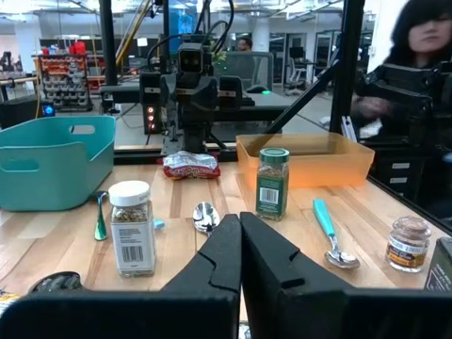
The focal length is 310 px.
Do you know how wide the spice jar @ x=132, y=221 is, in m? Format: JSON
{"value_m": 0.046}
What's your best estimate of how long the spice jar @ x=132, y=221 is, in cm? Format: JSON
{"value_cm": 11.3}
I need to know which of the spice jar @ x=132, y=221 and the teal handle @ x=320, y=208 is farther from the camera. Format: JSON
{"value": "teal handle"}
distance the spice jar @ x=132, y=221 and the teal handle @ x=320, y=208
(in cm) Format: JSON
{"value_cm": 30.2}
